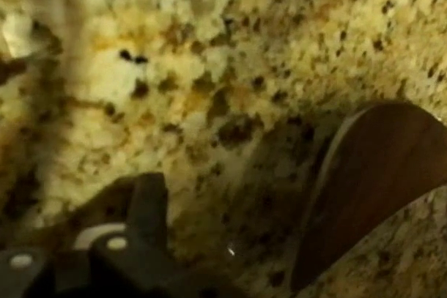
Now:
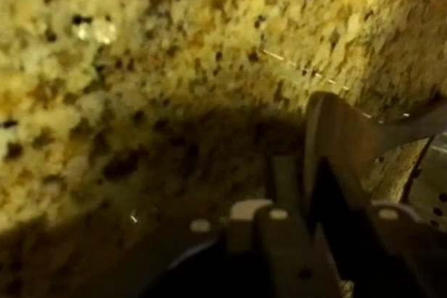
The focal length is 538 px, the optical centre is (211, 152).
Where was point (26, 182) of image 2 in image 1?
[147, 125]
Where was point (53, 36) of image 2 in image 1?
out of view
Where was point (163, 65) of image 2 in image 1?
[287, 32]
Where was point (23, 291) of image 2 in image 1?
hidden
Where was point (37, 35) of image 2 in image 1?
out of view
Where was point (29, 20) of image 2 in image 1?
out of view
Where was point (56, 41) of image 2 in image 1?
out of view
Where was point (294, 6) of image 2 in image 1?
out of view
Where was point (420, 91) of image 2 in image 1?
out of view
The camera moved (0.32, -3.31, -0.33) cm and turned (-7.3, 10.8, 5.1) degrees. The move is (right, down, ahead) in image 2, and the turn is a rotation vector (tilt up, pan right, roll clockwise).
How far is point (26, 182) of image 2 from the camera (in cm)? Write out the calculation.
In image 1: (147, 125)
Lens distortion: small
With the camera's turn undone = (147, 125) rotated by (7.3, -10.8, -5.1) degrees = (33, 64)
Disparity in y = 64 − 182 = -118 px
Pixels from centre = 64 − 152 = -88 px
Depth = (focal length × move down − pixels from centre × move ahead) ÷ disparity = (538 × (-3.31) − (-88) × (-0.33)) ÷ (-118) = (-1780.78 − 29.04) ÷ (-118) = -1809.82 ÷ (-118) = 15.3 cm
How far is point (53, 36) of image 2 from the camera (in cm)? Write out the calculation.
In image 1: out of view, so can't triangulate
Estimated depth ≈ 13.8 cm
